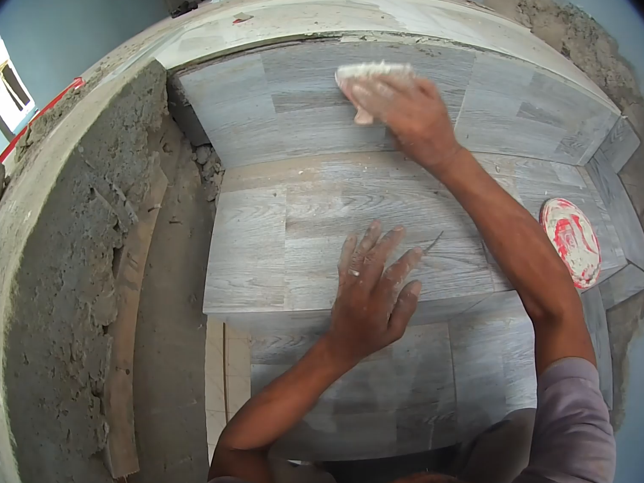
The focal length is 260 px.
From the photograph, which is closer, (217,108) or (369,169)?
(217,108)

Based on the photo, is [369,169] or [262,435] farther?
[369,169]

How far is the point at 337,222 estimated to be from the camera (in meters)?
0.367

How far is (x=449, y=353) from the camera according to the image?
444 millimetres

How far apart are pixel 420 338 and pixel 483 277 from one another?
21.2 centimetres

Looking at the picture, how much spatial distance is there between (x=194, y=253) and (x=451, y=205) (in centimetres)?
42.2

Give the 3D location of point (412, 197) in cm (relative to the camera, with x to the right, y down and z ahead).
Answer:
(13.7, -6.8, 37.7)

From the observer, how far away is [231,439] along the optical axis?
260mm

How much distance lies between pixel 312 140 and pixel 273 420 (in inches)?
16.23

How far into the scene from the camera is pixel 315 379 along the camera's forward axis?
0.273m

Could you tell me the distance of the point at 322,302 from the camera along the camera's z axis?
1.037 ft

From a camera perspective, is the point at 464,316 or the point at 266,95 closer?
the point at 266,95

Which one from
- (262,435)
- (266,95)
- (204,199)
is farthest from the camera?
(204,199)

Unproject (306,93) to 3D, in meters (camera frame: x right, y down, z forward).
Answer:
(-0.020, -0.206, 0.322)

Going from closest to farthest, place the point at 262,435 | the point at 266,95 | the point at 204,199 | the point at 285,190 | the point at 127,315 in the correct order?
1. the point at 127,315
2. the point at 262,435
3. the point at 266,95
4. the point at 285,190
5. the point at 204,199

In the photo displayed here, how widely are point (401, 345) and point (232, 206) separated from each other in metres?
0.399

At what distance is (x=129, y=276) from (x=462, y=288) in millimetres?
393

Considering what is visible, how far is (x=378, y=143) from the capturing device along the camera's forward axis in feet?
1.353

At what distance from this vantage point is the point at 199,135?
1.299 feet

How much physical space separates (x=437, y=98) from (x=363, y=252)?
19.2 cm

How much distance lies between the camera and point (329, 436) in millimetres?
393

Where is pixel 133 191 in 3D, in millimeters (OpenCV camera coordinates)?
(-189, -53, 210)

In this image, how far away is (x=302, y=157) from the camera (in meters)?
0.433
